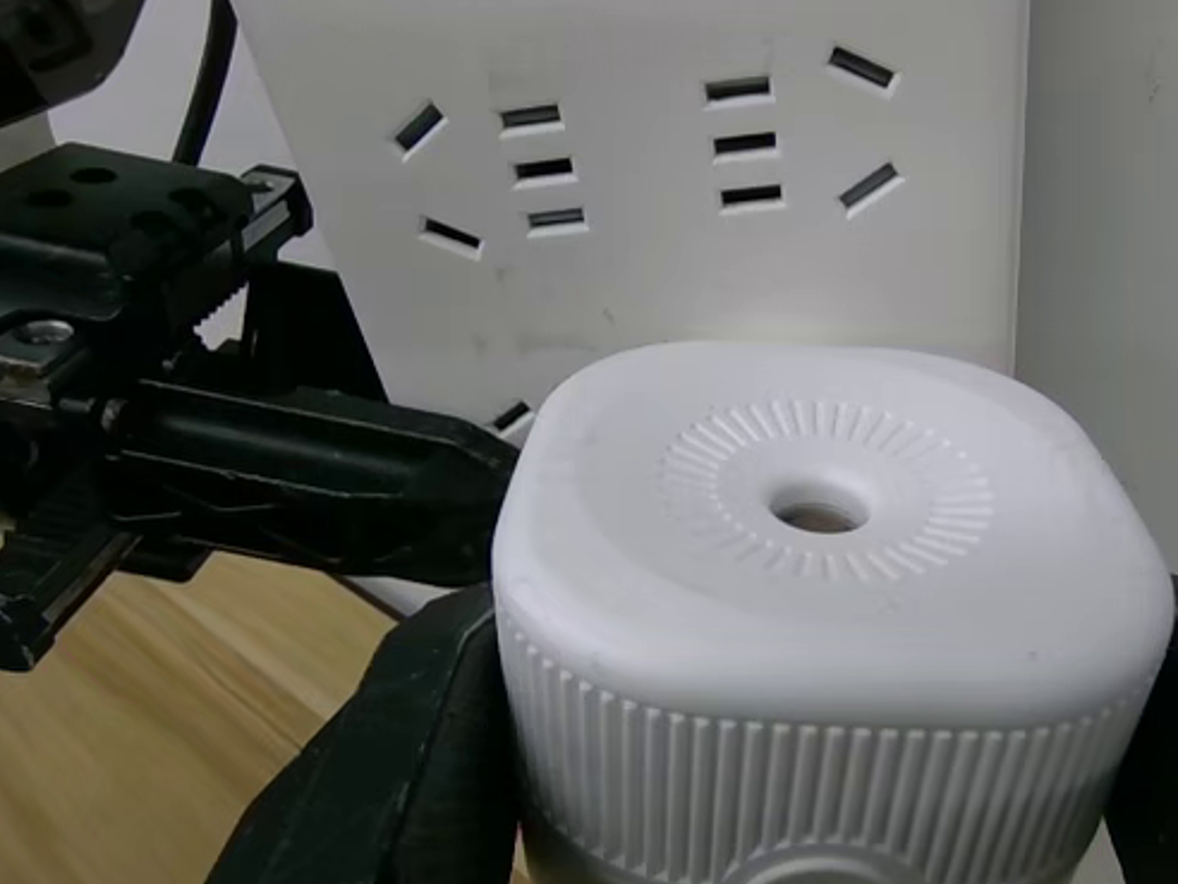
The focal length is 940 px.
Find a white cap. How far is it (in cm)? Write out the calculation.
Pixel: (832, 600)
Edge pixels: (507, 665), (1145, 690)
Size in the image = sqrt((1145 - 507)**2 + (690 - 665)**2) = 638 px
True size ~ 4.9 cm
Depth = focal length * true size / size in the image = 940 * 4.9 / 638 = 7.2 cm
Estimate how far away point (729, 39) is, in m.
0.094
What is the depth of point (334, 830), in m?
0.061
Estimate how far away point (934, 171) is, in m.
0.101
